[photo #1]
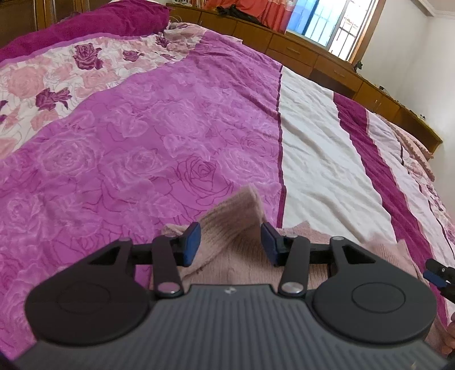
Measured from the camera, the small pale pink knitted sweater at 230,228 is 181 mm away.
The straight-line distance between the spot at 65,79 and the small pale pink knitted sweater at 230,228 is 516 mm.
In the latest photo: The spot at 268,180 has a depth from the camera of 340 mm.
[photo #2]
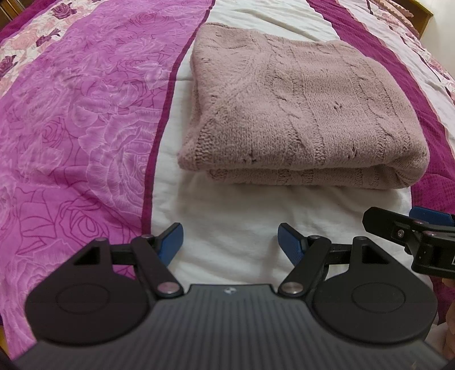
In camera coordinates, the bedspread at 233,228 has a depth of 162 mm.
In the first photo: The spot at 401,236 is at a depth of 342 mm.
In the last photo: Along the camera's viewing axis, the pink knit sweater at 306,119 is 137 mm out.
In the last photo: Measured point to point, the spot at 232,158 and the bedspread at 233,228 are 64 mm apart.
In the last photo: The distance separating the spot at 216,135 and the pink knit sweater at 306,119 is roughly 65 mm.
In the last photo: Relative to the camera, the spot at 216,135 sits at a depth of 121 mm.
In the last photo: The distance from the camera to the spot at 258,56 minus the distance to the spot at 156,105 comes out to -34 mm.
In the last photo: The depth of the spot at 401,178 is 147 mm.
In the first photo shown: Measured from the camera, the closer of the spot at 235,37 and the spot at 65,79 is the spot at 65,79.
